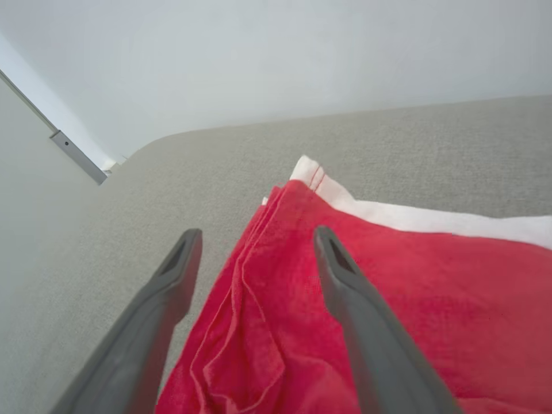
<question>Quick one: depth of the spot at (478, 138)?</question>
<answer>25.3 centimeters.</answer>
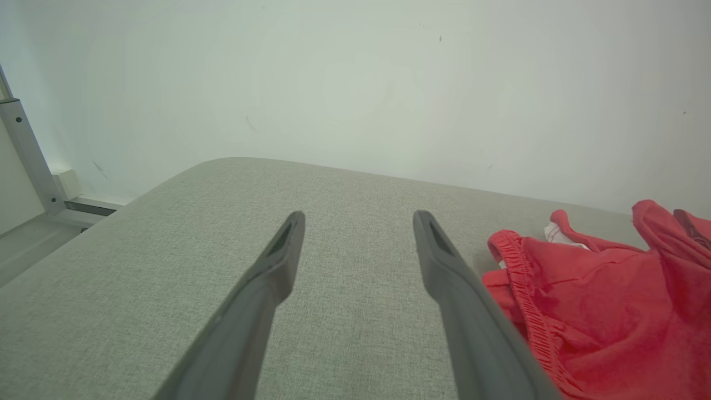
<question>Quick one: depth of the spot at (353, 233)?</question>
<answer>32.3 centimeters.</answer>
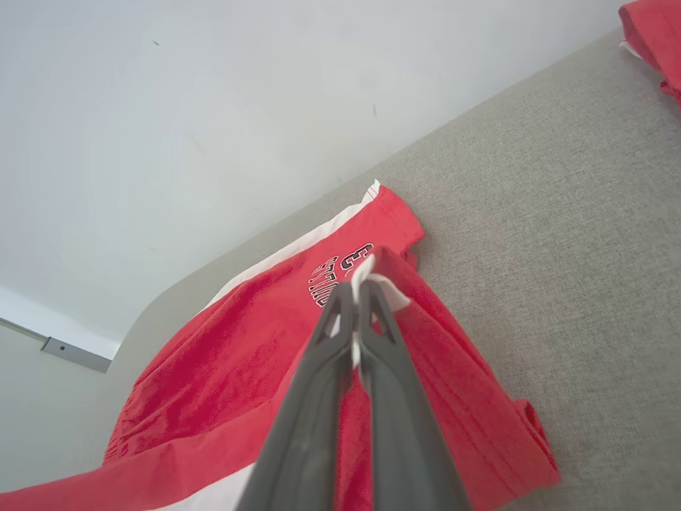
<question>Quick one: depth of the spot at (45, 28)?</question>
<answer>51.9 centimeters.</answer>
